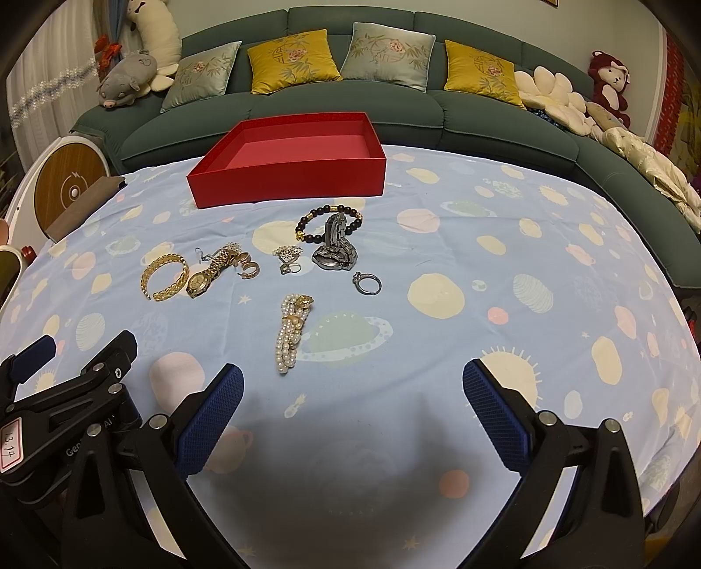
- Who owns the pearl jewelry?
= Can't tell from the photo
- So how far away from us is the spot at pixel 289,313 in this picture (cm)?
= 19.4
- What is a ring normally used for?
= Wearing on a finger
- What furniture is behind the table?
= A long green sofa
- Please report the distance between the lens and the spot at pixel 376,391. Use cm.
= 16.4
- Now determine: the light blue planet-print cloth @ 504,285 or the spot at pixel 189,146, which is farther from the camera?
= spot at pixel 189,146
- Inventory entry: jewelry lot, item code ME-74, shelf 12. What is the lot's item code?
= The jewelry lot's item code is ME-74.
- For the empty red box @ 289,184 and the gold watch @ 206,273, how much farther from the camera is the first (cm)?
= 6.4
